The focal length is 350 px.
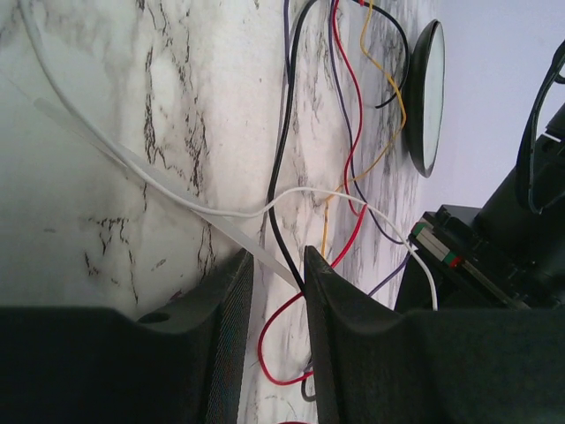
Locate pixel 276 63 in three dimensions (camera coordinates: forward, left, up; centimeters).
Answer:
(16.2, 0.4, 7.1)

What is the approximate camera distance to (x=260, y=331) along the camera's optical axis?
0.559 ft

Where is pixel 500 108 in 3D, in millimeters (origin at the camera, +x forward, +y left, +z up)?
(634, -400, 195)

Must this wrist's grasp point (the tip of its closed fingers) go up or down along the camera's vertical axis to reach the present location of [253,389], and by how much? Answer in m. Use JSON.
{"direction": "down", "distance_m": 0.068}

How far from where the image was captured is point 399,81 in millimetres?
399

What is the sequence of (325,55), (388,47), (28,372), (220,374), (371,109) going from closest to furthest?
1. (28,372)
2. (220,374)
3. (325,55)
4. (371,109)
5. (388,47)

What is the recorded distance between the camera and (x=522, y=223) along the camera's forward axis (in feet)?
0.563

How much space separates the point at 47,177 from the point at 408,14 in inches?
17.81

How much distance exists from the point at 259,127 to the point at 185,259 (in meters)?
0.068

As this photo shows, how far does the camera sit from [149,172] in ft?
0.341

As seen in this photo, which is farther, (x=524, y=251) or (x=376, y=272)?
(x=376, y=272)

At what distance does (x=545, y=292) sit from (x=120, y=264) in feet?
0.577

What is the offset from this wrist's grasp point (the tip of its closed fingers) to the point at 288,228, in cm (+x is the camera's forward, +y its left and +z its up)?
(3.7, -0.8, 1.0)

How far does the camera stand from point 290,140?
180mm

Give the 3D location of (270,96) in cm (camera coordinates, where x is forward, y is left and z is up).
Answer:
(16.0, 0.6, 5.4)

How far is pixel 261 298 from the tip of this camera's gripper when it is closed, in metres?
0.030

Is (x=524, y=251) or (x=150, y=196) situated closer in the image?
(x=150, y=196)

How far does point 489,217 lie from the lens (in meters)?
0.184

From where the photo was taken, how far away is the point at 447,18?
677 millimetres

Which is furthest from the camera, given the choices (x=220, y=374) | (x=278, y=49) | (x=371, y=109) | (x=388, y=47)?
(x=388, y=47)

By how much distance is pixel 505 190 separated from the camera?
182mm

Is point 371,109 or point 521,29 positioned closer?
point 371,109

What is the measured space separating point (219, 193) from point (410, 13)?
414mm

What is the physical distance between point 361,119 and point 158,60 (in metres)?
0.202

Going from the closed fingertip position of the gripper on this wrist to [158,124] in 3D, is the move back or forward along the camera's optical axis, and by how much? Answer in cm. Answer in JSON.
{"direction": "back", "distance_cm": 4.3}

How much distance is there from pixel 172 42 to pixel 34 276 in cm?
7.7

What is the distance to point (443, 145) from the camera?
67.1 centimetres
